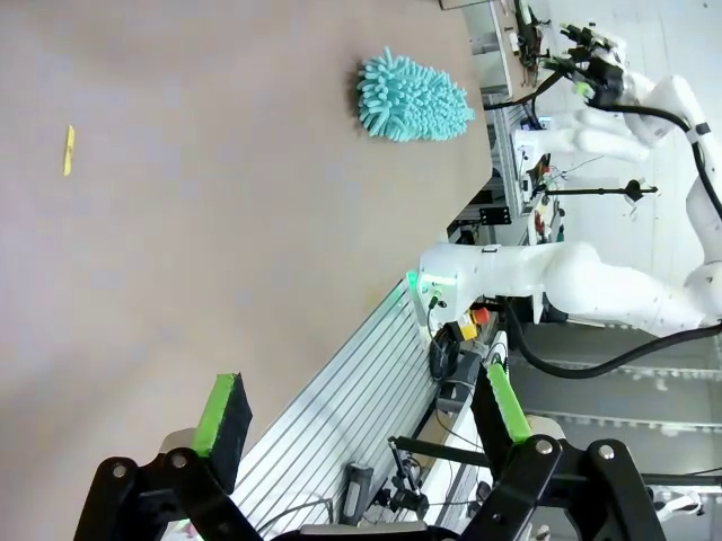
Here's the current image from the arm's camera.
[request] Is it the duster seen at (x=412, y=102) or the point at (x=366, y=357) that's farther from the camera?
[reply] The point at (x=366, y=357)
